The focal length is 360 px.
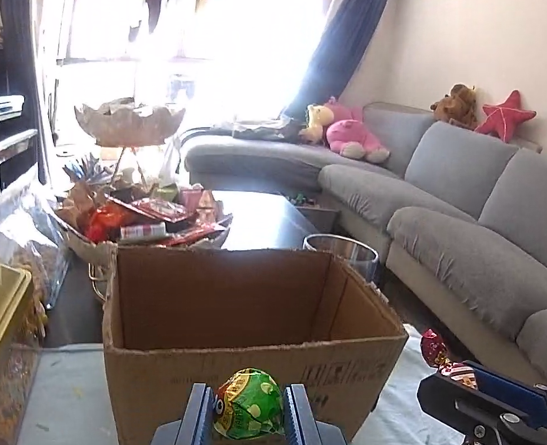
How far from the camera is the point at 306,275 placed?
0.393 meters

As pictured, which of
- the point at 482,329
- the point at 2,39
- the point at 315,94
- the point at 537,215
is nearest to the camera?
the point at 482,329

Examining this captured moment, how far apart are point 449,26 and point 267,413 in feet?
9.447

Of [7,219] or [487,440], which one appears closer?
[487,440]

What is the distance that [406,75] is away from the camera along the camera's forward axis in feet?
8.640

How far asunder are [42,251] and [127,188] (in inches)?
7.78

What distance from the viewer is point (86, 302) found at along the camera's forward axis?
19.01 inches

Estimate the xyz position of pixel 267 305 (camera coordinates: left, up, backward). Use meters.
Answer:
(0.007, -0.092, -0.392)

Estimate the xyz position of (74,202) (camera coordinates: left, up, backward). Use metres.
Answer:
(0.306, 0.044, -0.505)

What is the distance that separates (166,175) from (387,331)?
65.9 centimetres

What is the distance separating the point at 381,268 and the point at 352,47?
205.8 cm

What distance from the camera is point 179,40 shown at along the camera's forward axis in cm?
371.6

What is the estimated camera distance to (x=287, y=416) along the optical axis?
96mm

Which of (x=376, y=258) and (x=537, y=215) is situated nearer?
(x=376, y=258)

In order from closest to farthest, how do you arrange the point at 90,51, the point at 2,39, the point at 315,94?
the point at 2,39 → the point at 315,94 → the point at 90,51

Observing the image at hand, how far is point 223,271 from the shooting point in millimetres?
360

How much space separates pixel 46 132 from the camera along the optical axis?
217.4 centimetres

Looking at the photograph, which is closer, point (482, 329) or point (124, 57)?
point (482, 329)

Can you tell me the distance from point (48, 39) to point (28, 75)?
5.280ft

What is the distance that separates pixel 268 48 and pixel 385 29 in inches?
47.93

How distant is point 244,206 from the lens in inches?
39.38

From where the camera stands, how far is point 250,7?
3.103 m

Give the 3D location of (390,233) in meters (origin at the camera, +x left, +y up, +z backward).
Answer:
(-0.468, -0.030, -1.398)
